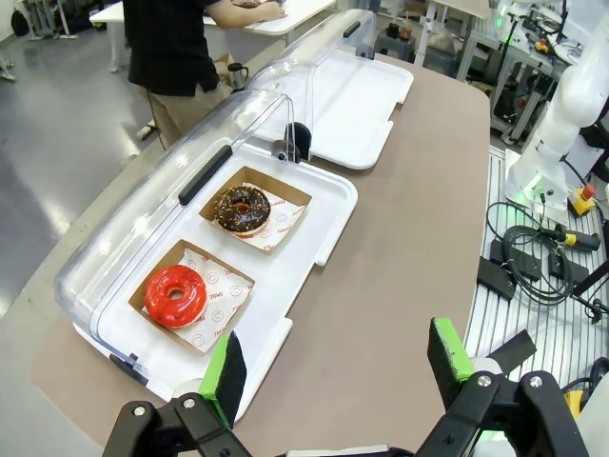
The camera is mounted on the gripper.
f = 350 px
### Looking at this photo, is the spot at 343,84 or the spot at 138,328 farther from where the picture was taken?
the spot at 343,84

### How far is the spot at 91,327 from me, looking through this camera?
14.0 in

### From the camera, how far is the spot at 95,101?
90.6 in

